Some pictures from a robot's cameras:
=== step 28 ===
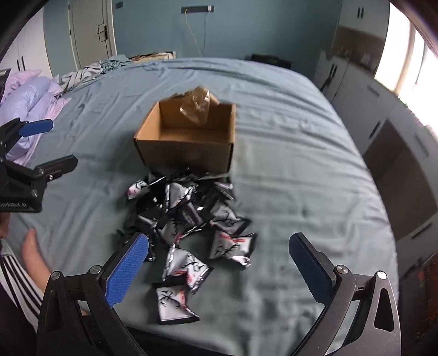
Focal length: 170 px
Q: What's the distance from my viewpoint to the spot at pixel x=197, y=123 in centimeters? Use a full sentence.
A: From the viewpoint of this photo, the spot at pixel x=197, y=123 is 36.7 centimetres away.
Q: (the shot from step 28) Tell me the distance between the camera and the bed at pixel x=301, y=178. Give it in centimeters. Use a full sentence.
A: The bed at pixel x=301, y=178 lies at roughly 32.8 centimetres from the camera.
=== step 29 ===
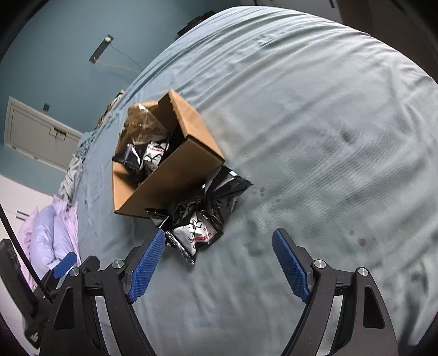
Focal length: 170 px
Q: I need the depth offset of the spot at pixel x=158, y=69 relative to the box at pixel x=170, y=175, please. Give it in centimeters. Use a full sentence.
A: In this image, the spot at pixel x=158, y=69 is behind the box at pixel x=170, y=175 by roughly 35.5 centimetres.
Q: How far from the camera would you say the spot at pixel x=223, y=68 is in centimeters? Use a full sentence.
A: The spot at pixel x=223, y=68 is at a depth of 30.5 centimetres.
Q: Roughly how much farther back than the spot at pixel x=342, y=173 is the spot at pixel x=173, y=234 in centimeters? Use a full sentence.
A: The extra depth of the spot at pixel x=173, y=234 over the spot at pixel x=342, y=173 is 7.9 centimetres.
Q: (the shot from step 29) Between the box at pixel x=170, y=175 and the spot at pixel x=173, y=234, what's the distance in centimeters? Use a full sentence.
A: The straight-line distance between the box at pixel x=170, y=175 and the spot at pixel x=173, y=234 is 8.0 centimetres.
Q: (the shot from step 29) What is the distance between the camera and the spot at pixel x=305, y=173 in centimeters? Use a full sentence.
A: The camera is separated from the spot at pixel x=305, y=173 by 16.7 centimetres.
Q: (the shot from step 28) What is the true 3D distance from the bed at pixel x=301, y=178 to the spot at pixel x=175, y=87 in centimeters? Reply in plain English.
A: Straight-line distance, the bed at pixel x=301, y=178 to the spot at pixel x=175, y=87: 54.0 centimetres.
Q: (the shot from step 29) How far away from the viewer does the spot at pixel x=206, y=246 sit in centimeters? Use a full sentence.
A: The camera is separated from the spot at pixel x=206, y=246 by 22.0 centimetres.
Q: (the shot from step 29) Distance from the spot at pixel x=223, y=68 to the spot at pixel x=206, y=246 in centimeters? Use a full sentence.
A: In the real scene, the spot at pixel x=206, y=246 and the spot at pixel x=223, y=68 are separated by 35.1 centimetres, point to point.
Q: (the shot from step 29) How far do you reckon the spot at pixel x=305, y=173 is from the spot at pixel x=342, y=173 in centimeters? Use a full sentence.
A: The spot at pixel x=305, y=173 and the spot at pixel x=342, y=173 sit about 4.2 centimetres from each other.
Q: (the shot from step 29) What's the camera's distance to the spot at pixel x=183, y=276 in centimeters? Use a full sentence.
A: Measured from the camera, the spot at pixel x=183, y=276 is 22.4 centimetres away.
